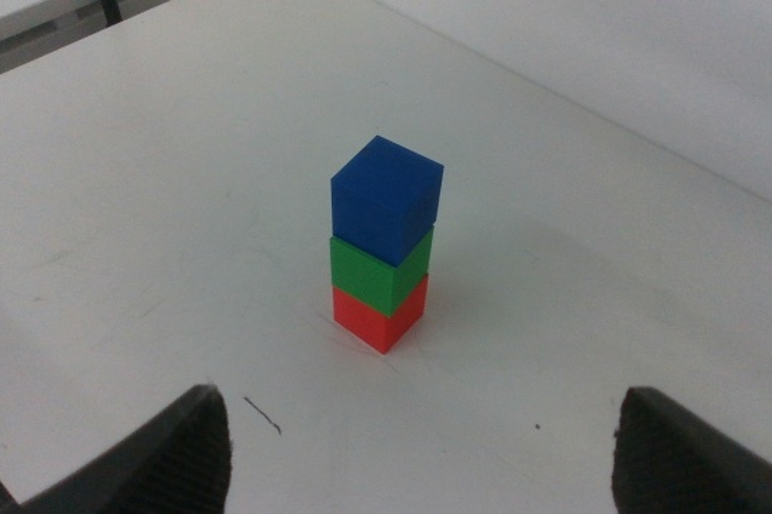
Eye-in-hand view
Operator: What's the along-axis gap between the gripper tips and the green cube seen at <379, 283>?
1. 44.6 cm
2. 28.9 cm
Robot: 2
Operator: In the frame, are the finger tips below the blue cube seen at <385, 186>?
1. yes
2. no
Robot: 1
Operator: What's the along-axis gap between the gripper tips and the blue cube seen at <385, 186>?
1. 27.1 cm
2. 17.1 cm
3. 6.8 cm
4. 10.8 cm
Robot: 1
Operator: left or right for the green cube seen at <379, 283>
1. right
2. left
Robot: 2
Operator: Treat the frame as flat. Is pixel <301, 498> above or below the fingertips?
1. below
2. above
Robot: 1
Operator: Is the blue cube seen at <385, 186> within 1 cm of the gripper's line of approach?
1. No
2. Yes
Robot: 1
